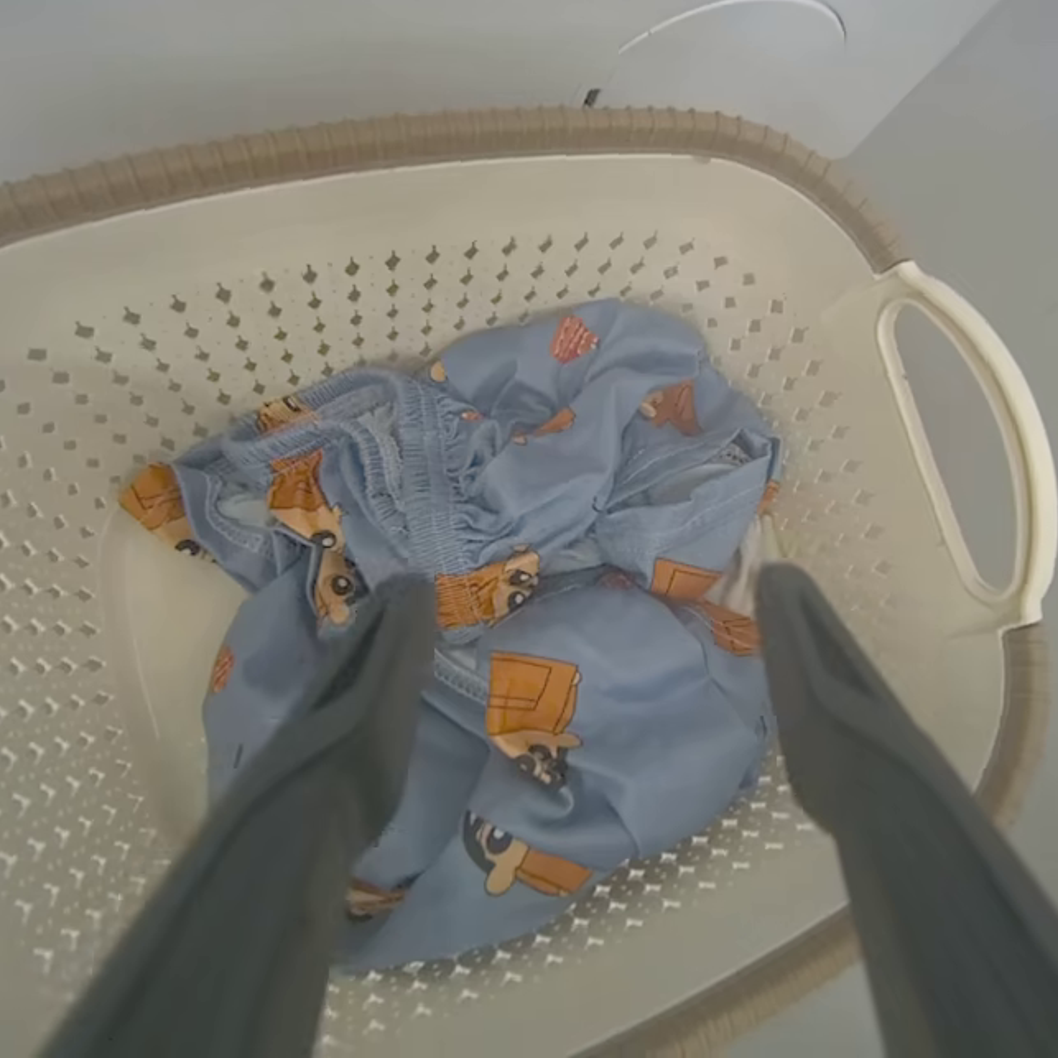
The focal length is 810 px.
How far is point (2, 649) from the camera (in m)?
0.202
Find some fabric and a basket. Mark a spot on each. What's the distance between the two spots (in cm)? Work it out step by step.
Fabric: at (542, 471), depth ~ 26.0 cm
Basket: at (125, 295), depth ~ 20.7 cm
Offset across the image ~ 11.2 cm
Depth offset = 26.0 - 20.7 = 5.3 cm
Straight-line distance = sqrt(offset across the image**2 + depth offset**2) = sqrt(11.2**2 + 5.3**2) = 12.4 cm
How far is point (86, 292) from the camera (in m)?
0.198
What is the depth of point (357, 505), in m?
0.265
